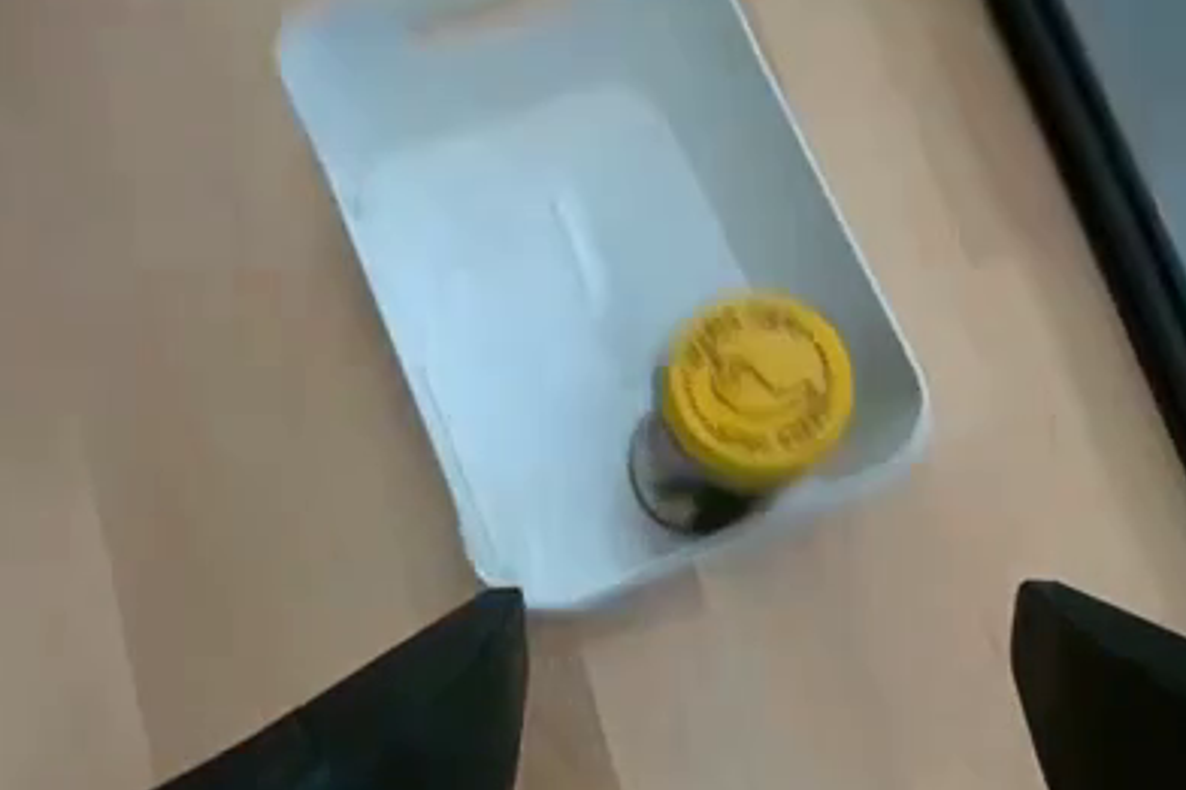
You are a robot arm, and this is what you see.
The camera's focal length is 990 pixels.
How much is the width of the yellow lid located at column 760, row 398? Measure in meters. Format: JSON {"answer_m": 0.048}
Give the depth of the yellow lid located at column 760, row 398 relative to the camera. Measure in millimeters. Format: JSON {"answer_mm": 246}
